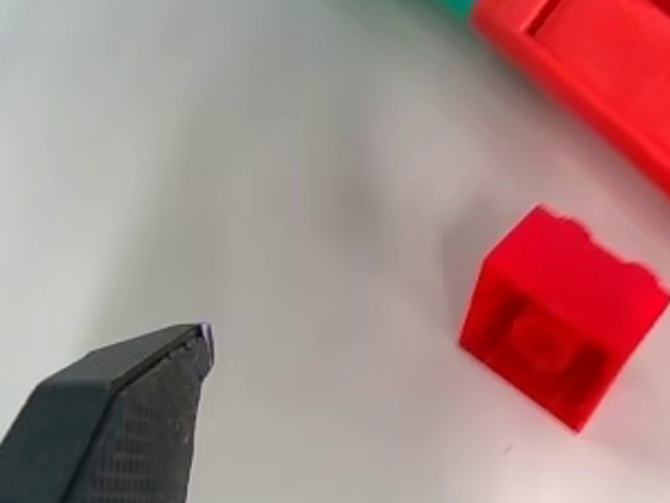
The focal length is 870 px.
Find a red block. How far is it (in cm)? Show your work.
Pixel: (563, 312)
Edge pixels: (485, 262), (624, 359)
Apparent span = √((624 - 485)² + (359 - 262)²) = 169 px
True span ≈ 3.1 cm
Distance = focal length · true span / apparent span = 870 · 3.1 / 169 = 16.0 cm
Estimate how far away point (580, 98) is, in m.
0.19
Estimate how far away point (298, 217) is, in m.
0.20
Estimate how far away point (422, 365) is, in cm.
18.0
